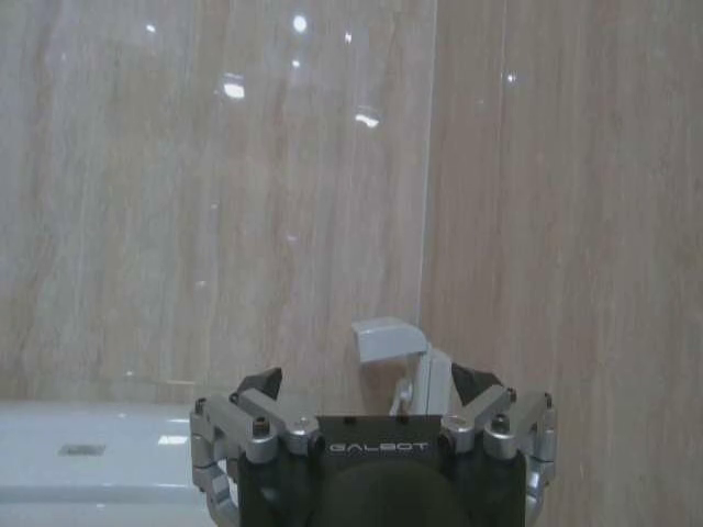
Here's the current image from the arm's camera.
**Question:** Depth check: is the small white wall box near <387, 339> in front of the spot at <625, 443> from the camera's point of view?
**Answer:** No.

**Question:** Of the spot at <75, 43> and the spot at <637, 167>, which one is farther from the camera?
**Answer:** The spot at <75, 43>.

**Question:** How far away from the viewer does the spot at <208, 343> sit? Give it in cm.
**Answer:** 56.3 centimetres.

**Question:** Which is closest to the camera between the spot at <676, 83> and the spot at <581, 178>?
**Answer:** The spot at <676, 83>.

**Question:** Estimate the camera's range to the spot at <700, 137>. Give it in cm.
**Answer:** 24.8 centimetres.

